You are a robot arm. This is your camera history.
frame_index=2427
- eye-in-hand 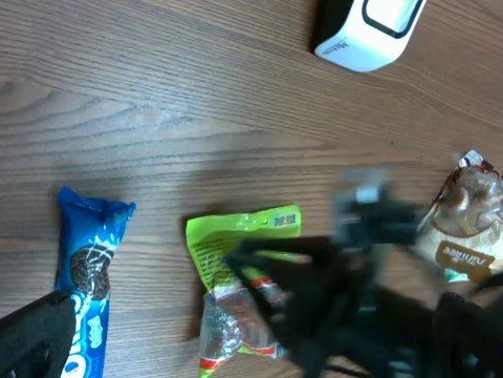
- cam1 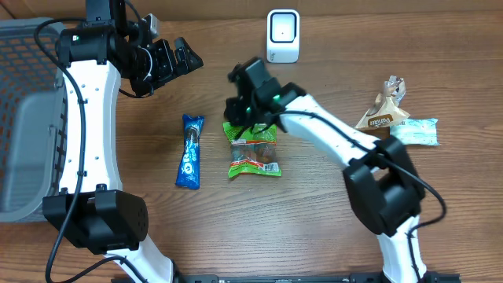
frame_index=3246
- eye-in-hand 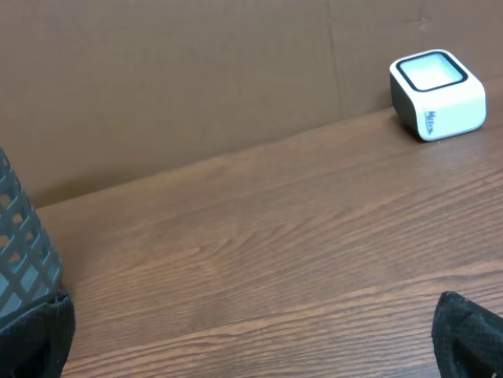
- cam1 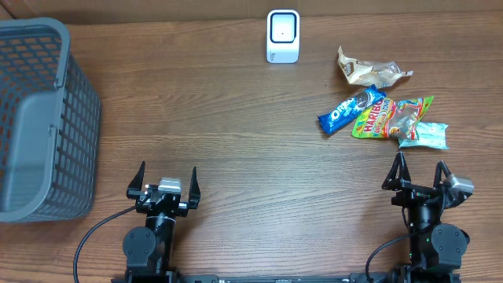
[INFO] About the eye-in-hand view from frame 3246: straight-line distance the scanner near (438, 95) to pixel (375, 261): 26.3 cm
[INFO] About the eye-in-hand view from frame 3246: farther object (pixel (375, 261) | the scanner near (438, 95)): the scanner near (438, 95)
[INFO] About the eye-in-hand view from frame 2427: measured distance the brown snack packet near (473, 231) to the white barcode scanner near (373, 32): 31.6 cm
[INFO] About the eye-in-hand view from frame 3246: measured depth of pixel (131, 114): 59.0 cm
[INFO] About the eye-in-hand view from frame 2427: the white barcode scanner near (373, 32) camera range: 34.9 cm
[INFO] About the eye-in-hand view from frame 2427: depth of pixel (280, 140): 38.3 cm
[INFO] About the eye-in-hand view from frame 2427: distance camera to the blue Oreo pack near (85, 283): 26.3 cm
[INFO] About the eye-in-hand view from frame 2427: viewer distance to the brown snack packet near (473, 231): 47.8 cm
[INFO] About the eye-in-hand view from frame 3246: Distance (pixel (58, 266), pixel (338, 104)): 49.2 cm
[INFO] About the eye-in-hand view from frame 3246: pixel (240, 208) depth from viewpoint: 45.8 cm
